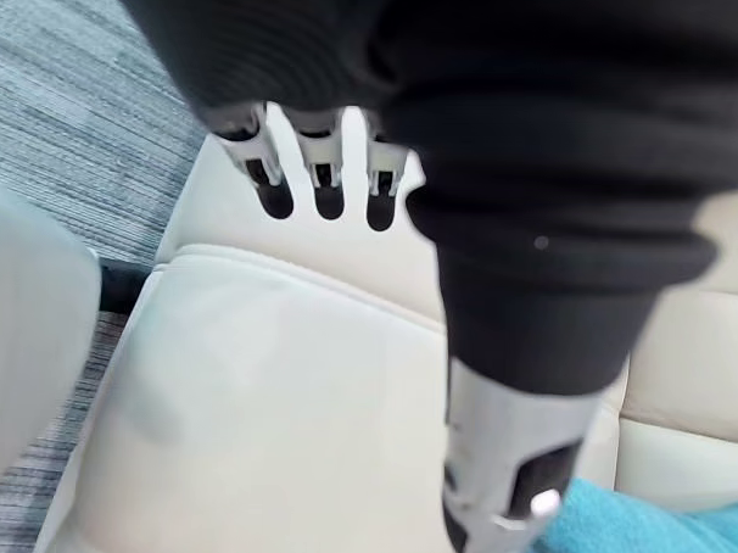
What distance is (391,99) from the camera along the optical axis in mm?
60

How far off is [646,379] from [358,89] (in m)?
0.577

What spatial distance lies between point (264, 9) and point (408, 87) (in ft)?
0.072

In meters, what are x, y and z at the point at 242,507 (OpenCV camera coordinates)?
(-0.059, 0.108, 0.169)

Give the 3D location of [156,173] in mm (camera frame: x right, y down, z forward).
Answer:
(-290, -140, 518)

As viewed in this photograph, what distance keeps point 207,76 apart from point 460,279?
0.192ft

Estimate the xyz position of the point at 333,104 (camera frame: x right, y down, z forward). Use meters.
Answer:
(-0.007, -0.032, 0.071)

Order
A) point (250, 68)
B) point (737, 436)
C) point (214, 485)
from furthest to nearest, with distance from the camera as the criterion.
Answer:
point (737, 436)
point (214, 485)
point (250, 68)

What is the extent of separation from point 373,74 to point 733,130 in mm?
48

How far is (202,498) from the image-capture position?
0.166 metres

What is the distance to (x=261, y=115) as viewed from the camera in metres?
0.098

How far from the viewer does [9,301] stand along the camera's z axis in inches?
8.41

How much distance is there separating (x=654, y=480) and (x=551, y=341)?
57.3cm

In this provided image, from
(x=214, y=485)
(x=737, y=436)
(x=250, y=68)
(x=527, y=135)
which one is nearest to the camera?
(x=527, y=135)

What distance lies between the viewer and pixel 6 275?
21.1 centimetres

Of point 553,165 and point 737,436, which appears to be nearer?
point 553,165

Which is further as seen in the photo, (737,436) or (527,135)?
(737,436)

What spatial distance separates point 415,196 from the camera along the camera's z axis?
6.1cm

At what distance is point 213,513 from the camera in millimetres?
166

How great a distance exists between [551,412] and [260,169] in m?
0.126

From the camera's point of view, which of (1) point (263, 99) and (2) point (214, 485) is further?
(2) point (214, 485)

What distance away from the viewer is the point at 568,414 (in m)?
0.061

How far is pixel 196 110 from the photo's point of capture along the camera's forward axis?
0.089 metres
